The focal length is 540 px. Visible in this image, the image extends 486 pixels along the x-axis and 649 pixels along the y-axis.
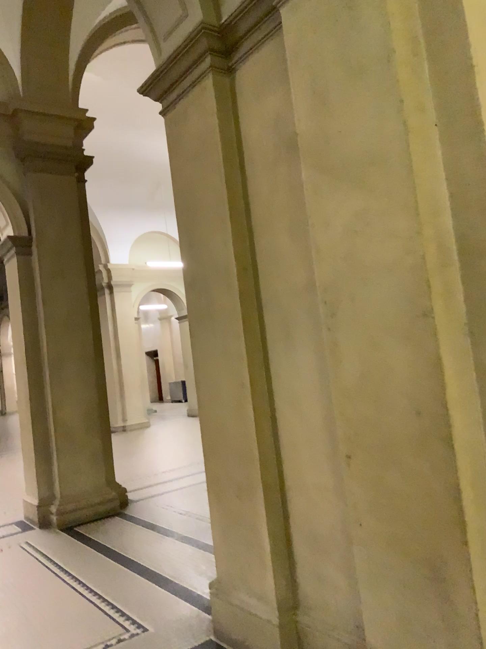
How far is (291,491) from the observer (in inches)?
103

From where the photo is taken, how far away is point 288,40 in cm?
234

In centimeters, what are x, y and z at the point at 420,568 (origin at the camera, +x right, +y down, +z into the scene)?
(64, 89, 192)

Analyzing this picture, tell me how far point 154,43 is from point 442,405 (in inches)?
105

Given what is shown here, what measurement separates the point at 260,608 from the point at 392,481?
1.17 m

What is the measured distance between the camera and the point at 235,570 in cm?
288

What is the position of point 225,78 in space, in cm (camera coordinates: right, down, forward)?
(-9, -124, 280)

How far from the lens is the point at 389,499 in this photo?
6.61 feet

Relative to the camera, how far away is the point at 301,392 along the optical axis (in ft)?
8.23

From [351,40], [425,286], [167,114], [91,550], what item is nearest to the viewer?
[425,286]

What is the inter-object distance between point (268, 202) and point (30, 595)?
3.18 metres

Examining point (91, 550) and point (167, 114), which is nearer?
point (167, 114)

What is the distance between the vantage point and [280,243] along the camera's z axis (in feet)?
8.51

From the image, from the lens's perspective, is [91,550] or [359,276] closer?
[359,276]

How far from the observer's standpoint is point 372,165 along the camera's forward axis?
6.59ft

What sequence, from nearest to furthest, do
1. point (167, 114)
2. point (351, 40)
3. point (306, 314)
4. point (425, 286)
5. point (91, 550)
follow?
point (425, 286), point (351, 40), point (306, 314), point (167, 114), point (91, 550)

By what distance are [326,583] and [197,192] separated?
206 centimetres

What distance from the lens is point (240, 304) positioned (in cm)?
276

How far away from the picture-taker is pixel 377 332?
2.03 m

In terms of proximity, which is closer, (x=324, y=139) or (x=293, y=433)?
(x=324, y=139)

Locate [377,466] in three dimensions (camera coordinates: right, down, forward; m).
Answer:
(0.52, 0.57, 2.06)

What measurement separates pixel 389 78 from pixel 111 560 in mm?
3995

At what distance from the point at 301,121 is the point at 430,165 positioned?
60 centimetres
